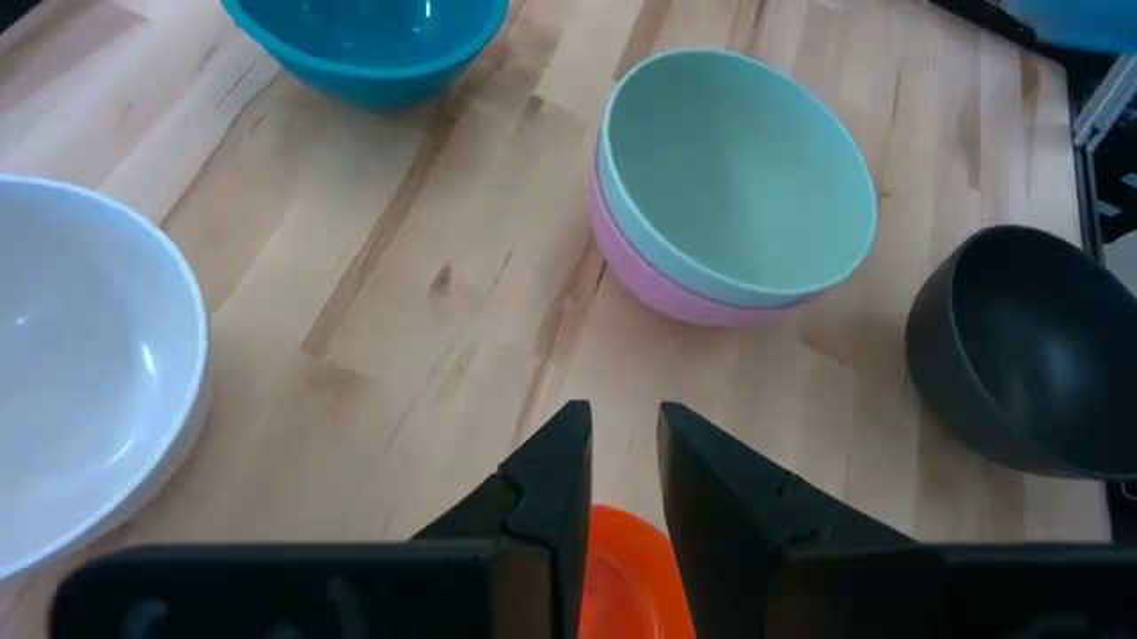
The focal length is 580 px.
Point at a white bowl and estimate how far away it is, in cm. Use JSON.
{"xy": [103, 320], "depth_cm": 25.6}
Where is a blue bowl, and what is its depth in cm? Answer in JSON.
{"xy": [377, 52], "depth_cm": 36.7}
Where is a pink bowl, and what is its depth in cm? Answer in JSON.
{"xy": [658, 291], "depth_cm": 28.7}
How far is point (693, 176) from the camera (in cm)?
35.1
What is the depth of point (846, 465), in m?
0.336
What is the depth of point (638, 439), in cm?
31.2
